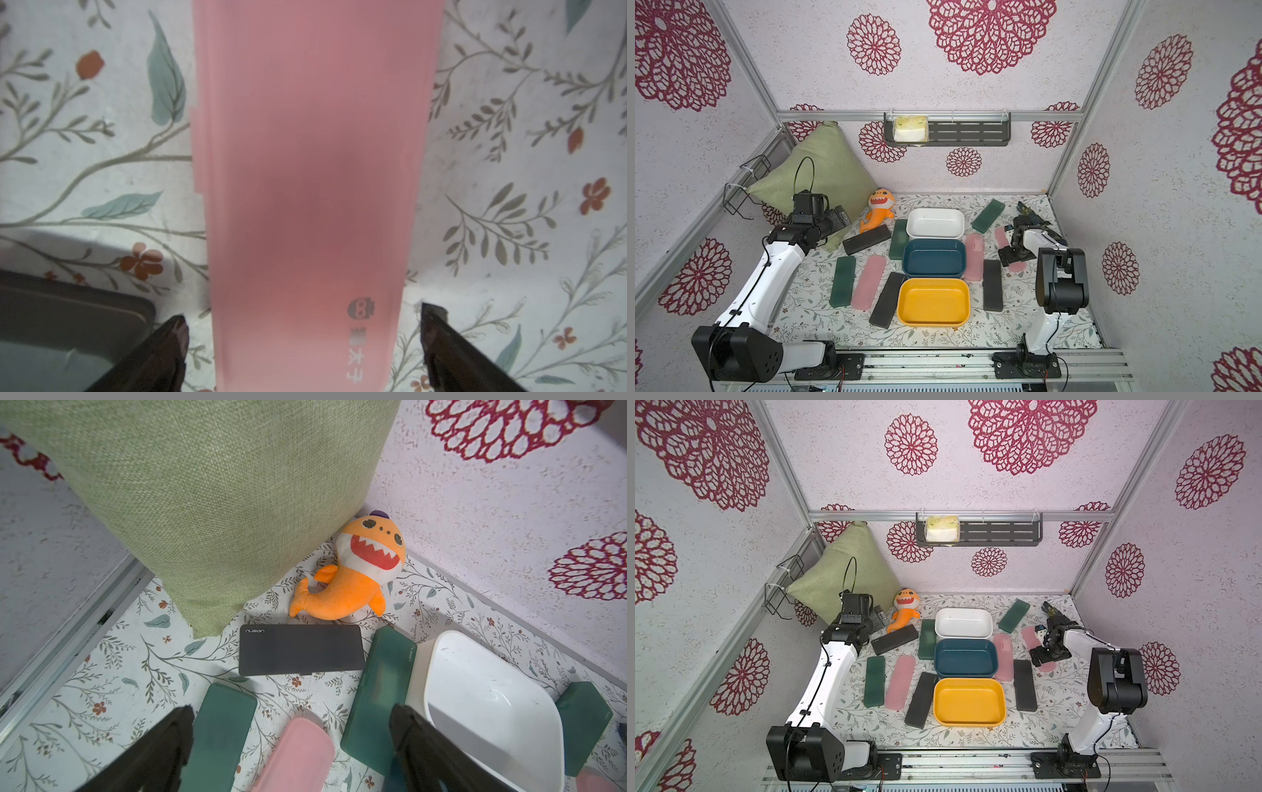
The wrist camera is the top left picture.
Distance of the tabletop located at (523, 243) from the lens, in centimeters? Maybe 12.4 cm.
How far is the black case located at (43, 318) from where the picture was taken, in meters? I'd say 0.080 m.
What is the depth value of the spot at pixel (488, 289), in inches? Depth: 5.0 in.
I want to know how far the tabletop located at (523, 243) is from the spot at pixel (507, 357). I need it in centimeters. About 6.7 cm apart.
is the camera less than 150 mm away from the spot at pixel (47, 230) yes
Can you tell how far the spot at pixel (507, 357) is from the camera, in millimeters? About 142 mm from the camera.
